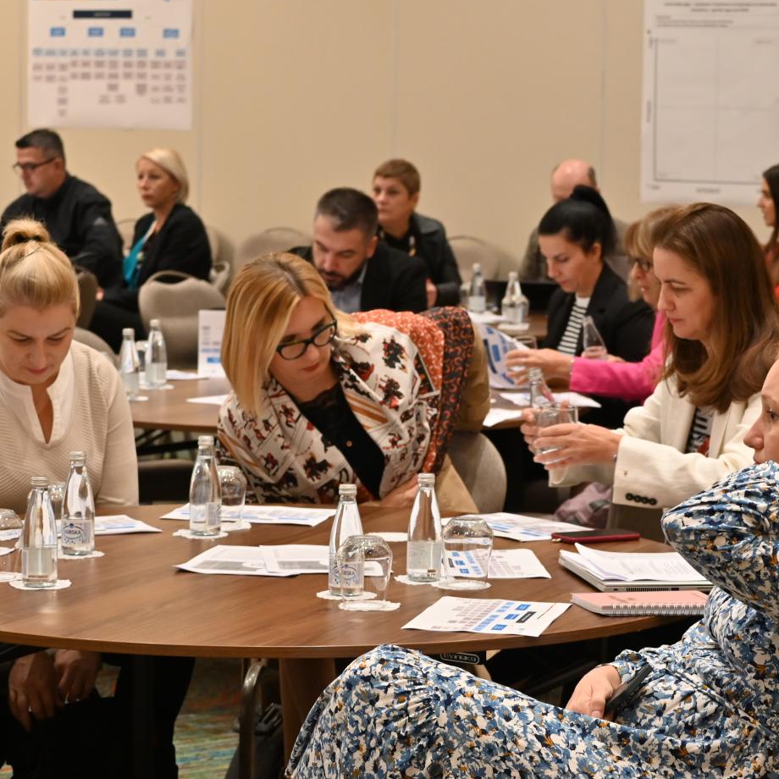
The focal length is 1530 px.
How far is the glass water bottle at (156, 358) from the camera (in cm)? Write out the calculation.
Opposite edges: (156, 319), (156, 389)
Actual size ≈ 26.5 cm
Apparent size = 389 − 319 = 70 px
Distance from the camera = focal length × actual size ÷ apparent size = 1530 × 26.5 ÷ 70 = 579.2 cm
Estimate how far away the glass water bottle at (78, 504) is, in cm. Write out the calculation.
Opposite edges: (74, 451), (79, 558)
Actual size ≈ 23.1 cm
Apparent size = √((79 − 74)² + (558 − 451)²) = 107 px
Distance from the camera = focal length × actual size ÷ apparent size = 1530 × 23.1 ÷ 107 = 330.3 cm
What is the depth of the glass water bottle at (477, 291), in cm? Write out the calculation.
Opposite edges: (476, 263), (476, 313)
Actual size ≈ 27.7 cm
Apparent size = 313 − 263 = 50 px
Distance from the camera = focal length × actual size ÷ apparent size = 1530 × 27.7 ÷ 50 = 847.6 cm
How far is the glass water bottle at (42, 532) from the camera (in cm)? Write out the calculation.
Opposite edges: (40, 476), (39, 586)
Actual size ≈ 21.4 cm
Apparent size = √((40 − 39)² + (586 − 476)²) = 110 px
Distance from the camera = focal length × actual size ÷ apparent size = 1530 × 21.4 ÷ 110 = 297.7 cm
